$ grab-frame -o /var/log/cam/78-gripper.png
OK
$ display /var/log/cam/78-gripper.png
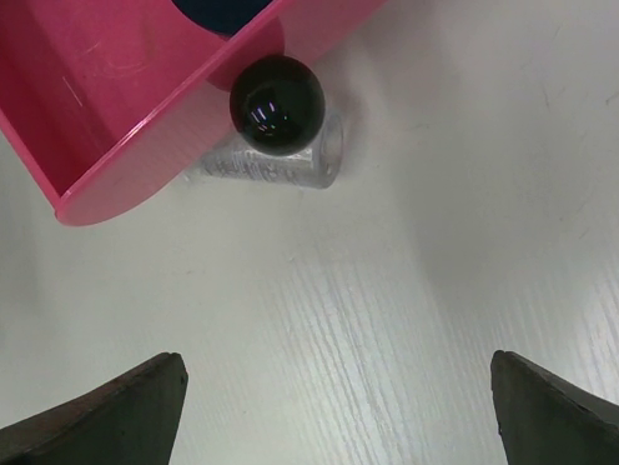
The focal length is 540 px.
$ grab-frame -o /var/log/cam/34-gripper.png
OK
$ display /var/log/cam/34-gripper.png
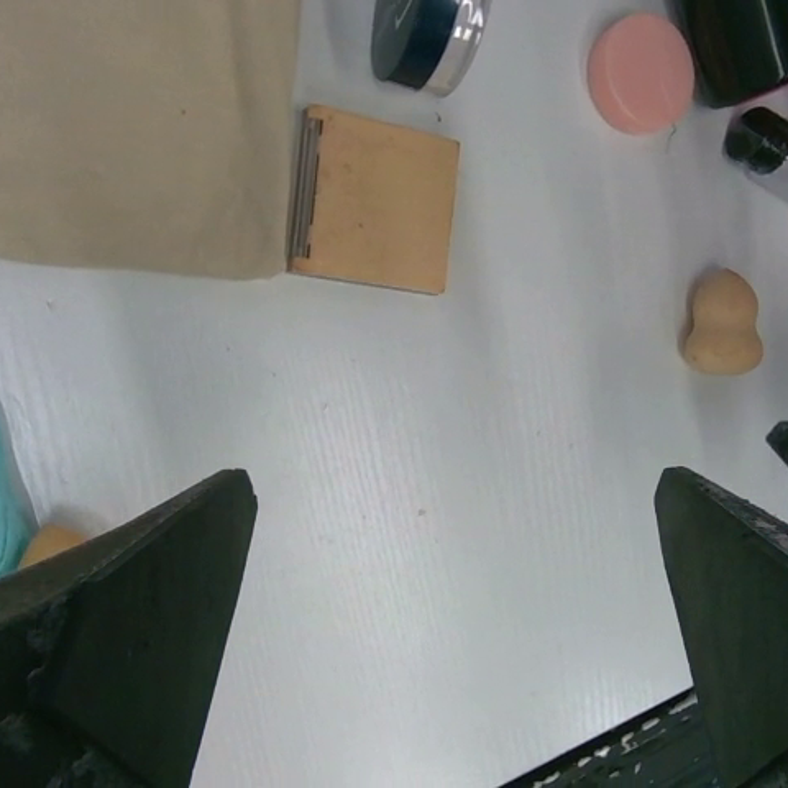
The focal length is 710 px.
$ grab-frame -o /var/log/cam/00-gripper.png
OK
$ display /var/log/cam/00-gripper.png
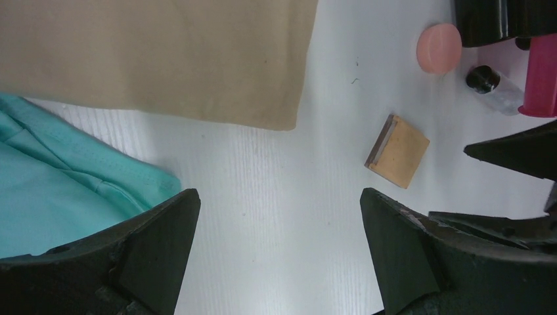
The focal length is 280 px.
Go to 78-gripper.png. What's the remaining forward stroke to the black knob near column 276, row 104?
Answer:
0.068 m.
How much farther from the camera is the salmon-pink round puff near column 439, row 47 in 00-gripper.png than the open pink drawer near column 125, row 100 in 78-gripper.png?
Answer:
0.111 m.
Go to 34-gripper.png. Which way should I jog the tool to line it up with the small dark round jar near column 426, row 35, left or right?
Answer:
Left.
